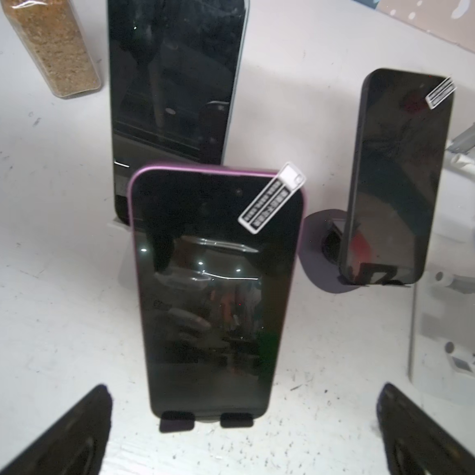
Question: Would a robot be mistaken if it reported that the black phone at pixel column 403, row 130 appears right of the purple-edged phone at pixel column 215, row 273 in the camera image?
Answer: no

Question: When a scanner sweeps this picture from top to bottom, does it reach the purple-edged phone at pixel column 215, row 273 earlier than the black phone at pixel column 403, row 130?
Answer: no

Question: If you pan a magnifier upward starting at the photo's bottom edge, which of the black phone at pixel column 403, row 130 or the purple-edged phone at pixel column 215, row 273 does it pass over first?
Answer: the purple-edged phone

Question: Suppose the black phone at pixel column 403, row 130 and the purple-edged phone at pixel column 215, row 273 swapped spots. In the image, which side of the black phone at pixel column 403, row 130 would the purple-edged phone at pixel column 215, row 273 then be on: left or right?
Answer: right

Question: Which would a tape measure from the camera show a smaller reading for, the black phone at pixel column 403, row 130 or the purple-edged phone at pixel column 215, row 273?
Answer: the purple-edged phone

